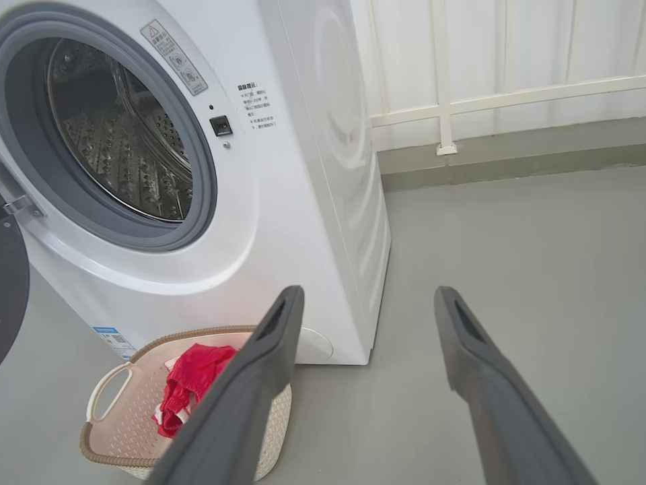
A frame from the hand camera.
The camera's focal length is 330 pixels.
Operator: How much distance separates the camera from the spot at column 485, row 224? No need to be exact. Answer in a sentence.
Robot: I'd say 99 centimetres.
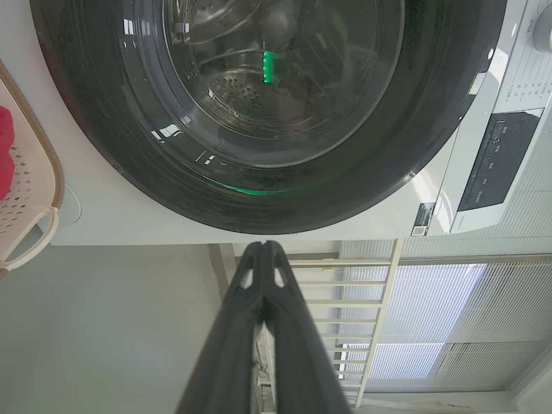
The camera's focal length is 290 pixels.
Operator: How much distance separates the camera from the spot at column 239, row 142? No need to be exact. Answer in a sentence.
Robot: I'd say 45 centimetres.
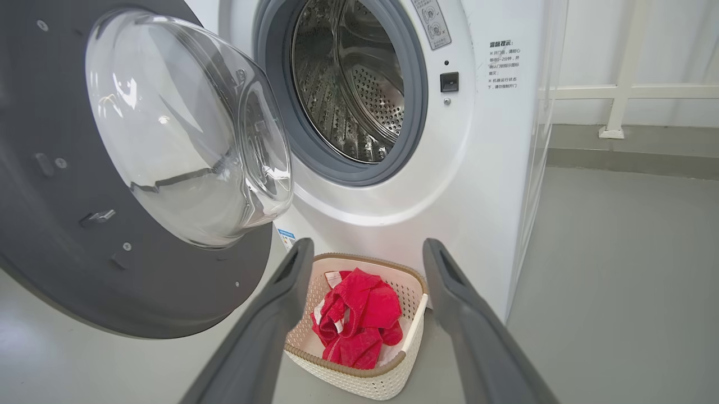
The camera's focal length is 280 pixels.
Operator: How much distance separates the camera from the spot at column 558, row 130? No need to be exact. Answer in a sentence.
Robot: I'd say 115 centimetres.
